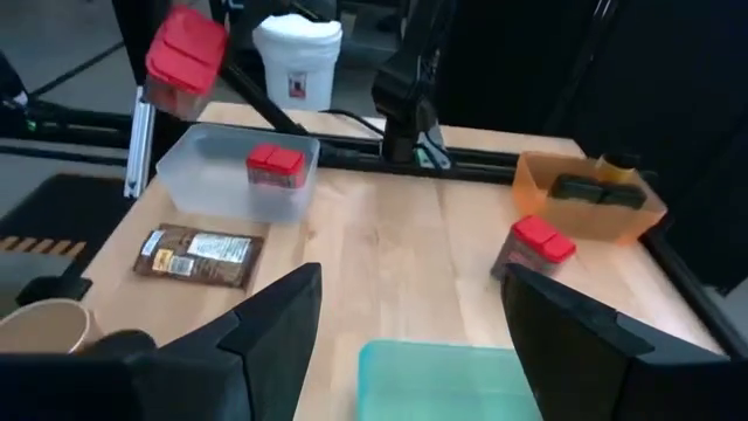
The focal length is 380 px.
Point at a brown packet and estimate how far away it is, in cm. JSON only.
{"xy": [191, 255], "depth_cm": 42.7}
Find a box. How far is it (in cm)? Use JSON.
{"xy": [605, 222], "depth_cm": 52.4}
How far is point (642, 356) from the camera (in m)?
0.058
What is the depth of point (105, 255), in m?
0.427
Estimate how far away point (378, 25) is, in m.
2.886
